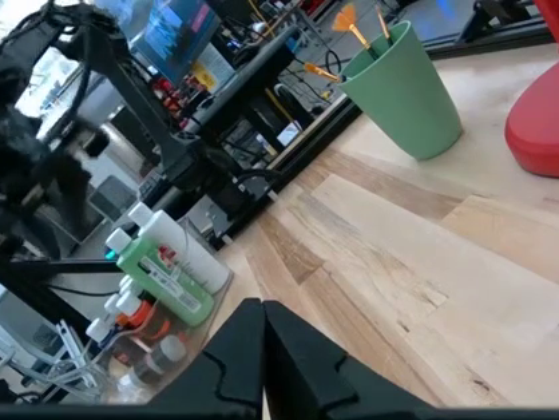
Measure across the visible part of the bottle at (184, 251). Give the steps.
Real size ~ 17.2 cm
Edges: (131, 208), (225, 283)
Apparent size = sqrt((225 - 131)**2 + (283 - 208)**2) = 120 px
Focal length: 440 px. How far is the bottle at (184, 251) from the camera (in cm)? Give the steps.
Depth = focal length * real size / apparent size = 440 * 17.2 / 120 = 63.1 cm
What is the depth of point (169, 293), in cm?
58.6
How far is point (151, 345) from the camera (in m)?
0.57
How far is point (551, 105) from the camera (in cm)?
33.2
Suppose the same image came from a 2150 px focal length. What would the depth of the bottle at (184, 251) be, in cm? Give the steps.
Depth = focal length * real size / apparent size = 2150 * 17.2 / 120 = 308.2 cm
